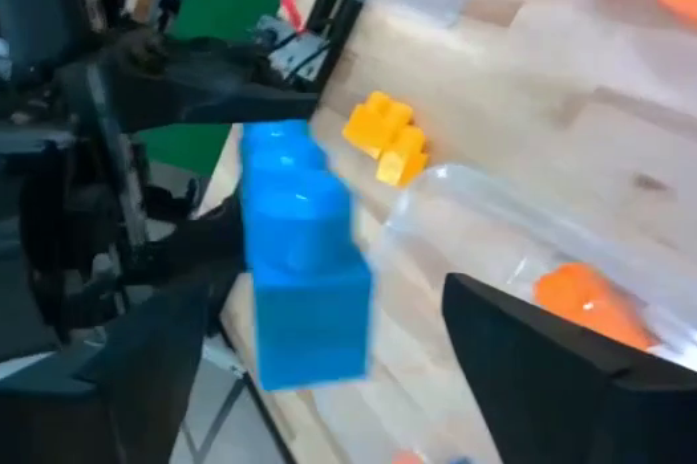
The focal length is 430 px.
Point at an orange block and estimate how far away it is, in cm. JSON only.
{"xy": [575, 293], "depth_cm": 27.0}
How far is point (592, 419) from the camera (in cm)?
6.2
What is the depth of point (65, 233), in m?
0.162
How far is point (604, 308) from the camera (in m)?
0.268
